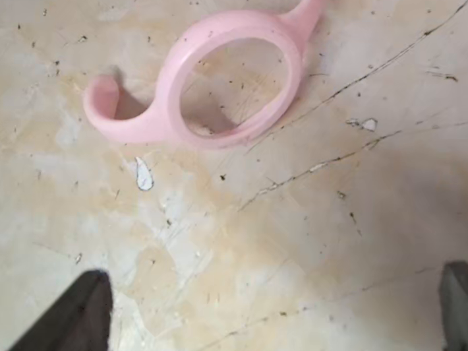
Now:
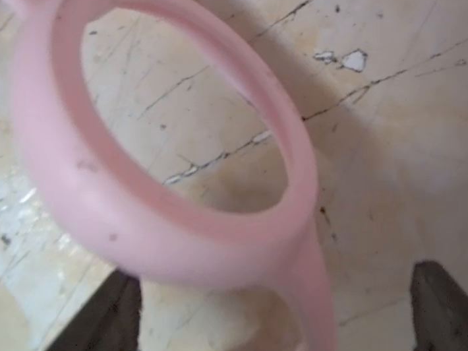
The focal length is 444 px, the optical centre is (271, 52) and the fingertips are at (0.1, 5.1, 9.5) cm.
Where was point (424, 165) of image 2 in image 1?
[414, 189]
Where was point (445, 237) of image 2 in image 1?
[430, 237]
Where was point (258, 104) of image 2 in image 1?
[312, 149]
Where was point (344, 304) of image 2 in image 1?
[365, 276]
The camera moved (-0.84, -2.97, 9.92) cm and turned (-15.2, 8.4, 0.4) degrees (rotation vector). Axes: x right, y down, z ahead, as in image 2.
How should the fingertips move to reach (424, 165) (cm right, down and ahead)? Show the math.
In image 1: (414, 189)
Lens distortion: small, but non-square pixels can throw off triangulation
Depth ≈ 13.2 cm
Right of the camera ≈ 4.6 cm
Down from the camera ≈ 3.1 cm
Offset = (right, down, depth) - fingertips = (4.6, 3.1, 13.2) - (0.1, 5.1, 9.5) = (4.5, -2.0, 3.7) cm
Between the fingers? no
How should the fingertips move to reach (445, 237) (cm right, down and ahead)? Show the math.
In image 1: (430, 237)
Lens distortion: small
Corrected for the turn = (430, 237) rotated by (15.2, -8.4, -0.4) degrees = (352, 105)
Parallax in y = 105 - 237 = -132 px
Pixels from centre = 105 - 52 = 53 px
Depth = (focal length * move down - pixels from centre * move ahead) / parallax = (444 * (-2.97) - 53 * 9.92) / (-132) = (-1318.68 - 525.76) / (-132) = -1844.44 / (-132) = 14.0 cm
Right of the camera ≈ 5.5 cm
Down from the camera ≈ 5.5 cm
Offset = (right, down, depth) - fingertips = (5.5, 5.5, 14.0) - (0.1, 5.1, 9.5) = (5.4, 0.4, 4.5) cm
Between the fingers? no
